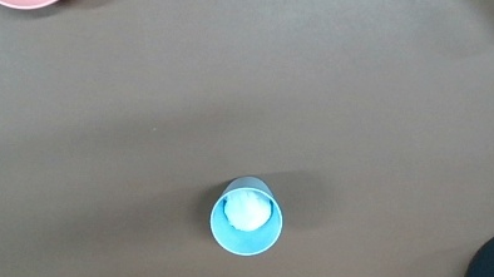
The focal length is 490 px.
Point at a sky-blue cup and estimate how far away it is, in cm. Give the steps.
Position in the image: (237, 241)
Edge pixels: (211, 216), (281, 216)
Size in the image = 281 - 211 = 70 px
Real size: about 8.0 cm
Depth = focal length * real size / size in the image = 490 * 8.0 / 70 = 56.0 cm
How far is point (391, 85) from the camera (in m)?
0.565
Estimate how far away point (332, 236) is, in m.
0.608
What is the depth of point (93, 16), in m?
0.549
